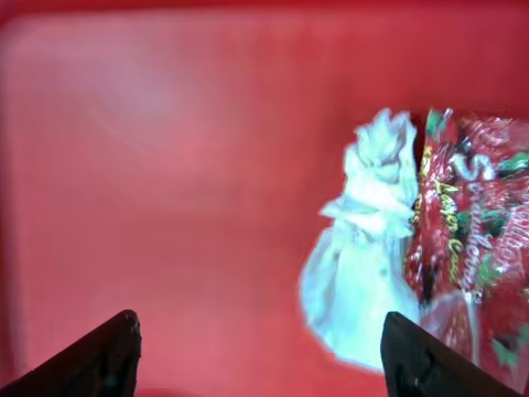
[request] Locate the small crumpled white paper wad first; is the red-and-white crinkly snack wrapper on its left or right side in the image?
[reply] Right
[request] The gripper should steer clear of the red-and-white crinkly snack wrapper. Does that mean moving down or up in the image?
[reply] Down
